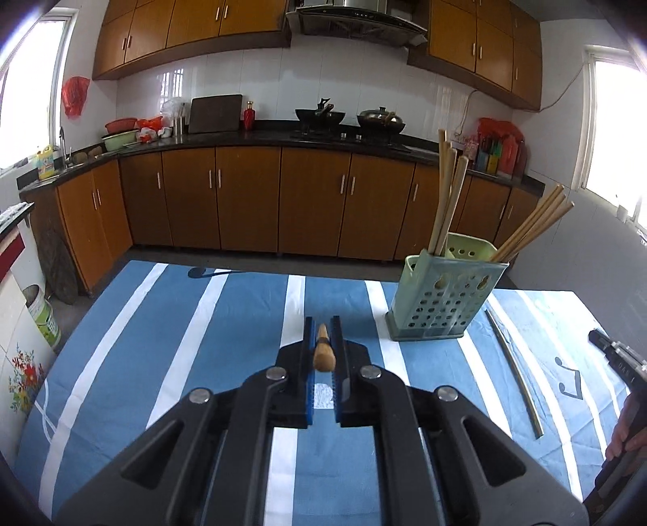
<question>How do the spot at x=512, y=262 and the green perforated utensil holder at x=441, y=300 compare, which is closer to the camera?
Options: the spot at x=512, y=262 | the green perforated utensil holder at x=441, y=300</question>
<answer>the green perforated utensil holder at x=441, y=300</answer>
<question>Compute the depth of the spot at x=195, y=214 in camera coordinates.
Options: 5 feet | 2 feet</question>
<answer>5 feet</answer>
<question>Estimate the camera's range to the spot at x=364, y=104.
Options: 5 feet | 3 feet</question>
<answer>5 feet</answer>
